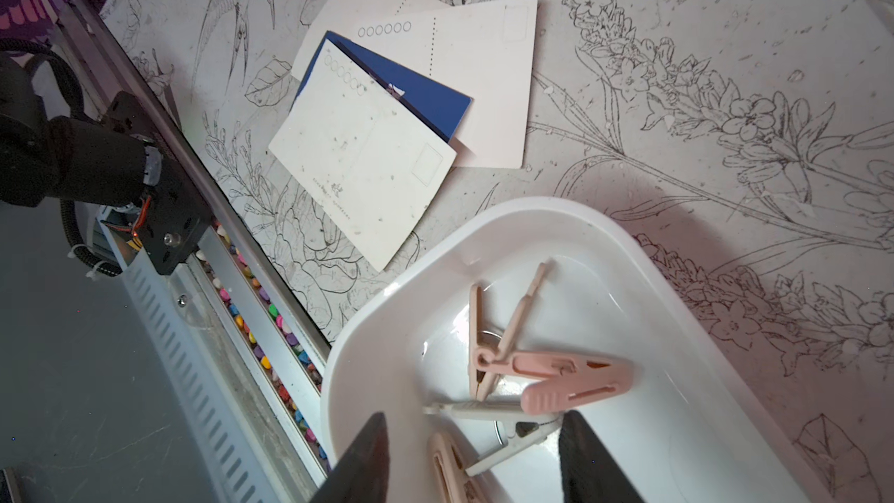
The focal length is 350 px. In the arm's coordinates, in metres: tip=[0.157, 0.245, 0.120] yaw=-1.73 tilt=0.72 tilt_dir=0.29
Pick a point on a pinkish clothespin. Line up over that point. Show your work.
Pinkish clothespin: at (578, 378)
Spot straight below the gripper: (543, 366)
Offset right in the image ≈ 0.019 m
Offset up in the image ≈ -0.002 m
Image right, in the arm's axes = (cos(yaw), sin(yaw)) = (cos(-1.73), sin(-1.73)) = (-0.159, -0.987)
Image up, in the arm's axes = (-sin(yaw), cos(yaw)) = (0.987, -0.159)
Move = offset right × image right + offset up × image up = 0.019 × (-0.159, -0.987) + (-0.002) × (0.987, -0.159) = (-0.005, -0.018) m
Goal = tip + move = (0.157, 0.245) + (-0.005, -0.018) = (0.152, 0.227) m
Distance to move = √((-0.005)² + (-0.018)²) = 0.019 m
Lined up before moving (within 0.02 m)? 0.019 < 0.02, so yes
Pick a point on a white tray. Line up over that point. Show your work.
White tray: at (690, 435)
Spot straight below the gripper: (543, 366)
Offset right in the image ≈ 0.068 m
Offset up in the image ≈ -0.028 m
Image right, in the arm's axes = (cos(yaw), sin(yaw)) = (cos(-1.73), sin(-1.73)) = (-0.159, -0.987)
Image up, in the arm's axes = (-sin(yaw), cos(yaw)) = (0.987, -0.159)
Move = offset right × image right + offset up × image up = 0.068 × (-0.159, -0.987) + (-0.028) × (0.987, -0.159) = (-0.038, -0.063) m
Goal = tip + move = (0.157, 0.245) + (-0.038, -0.063) = (0.119, 0.182) m
Distance to move = √((-0.038)² + (-0.063)²) = 0.074 m
Lined up before moving (within 0.02 m)? 0.074 ≥ 0.02, so no
